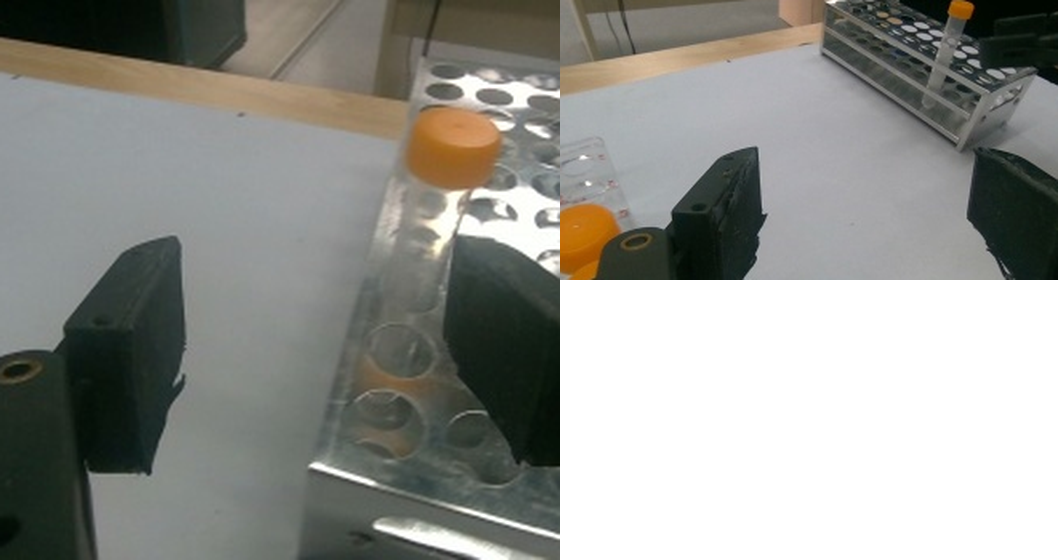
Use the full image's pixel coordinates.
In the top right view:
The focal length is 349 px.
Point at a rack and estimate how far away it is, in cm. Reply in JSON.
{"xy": [908, 47], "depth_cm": 37.1}
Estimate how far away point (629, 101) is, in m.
0.356
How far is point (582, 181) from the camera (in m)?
0.188
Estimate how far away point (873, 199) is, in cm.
30.2
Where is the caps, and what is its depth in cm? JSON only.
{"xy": [575, 232], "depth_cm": 10.7}
